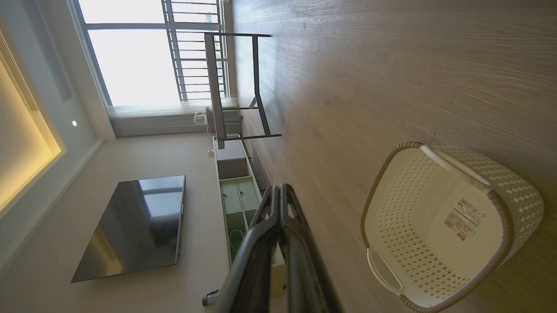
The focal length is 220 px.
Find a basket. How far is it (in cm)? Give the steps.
Location: (453, 213)
Endpoints: (385, 287), (488, 158)
Apparent size = √((488 − 385)² + (287 − 158)²) = 165 px
Real size ≈ 31.7 cm
Depth = focal length × real size ÷ apparent size = 220 × 31.7 ÷ 165 = 42.3 cm
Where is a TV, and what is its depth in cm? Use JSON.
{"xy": [134, 242], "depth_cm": 172.0}
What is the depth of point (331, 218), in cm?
99.6
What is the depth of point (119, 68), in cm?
307.2
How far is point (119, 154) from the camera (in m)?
2.928
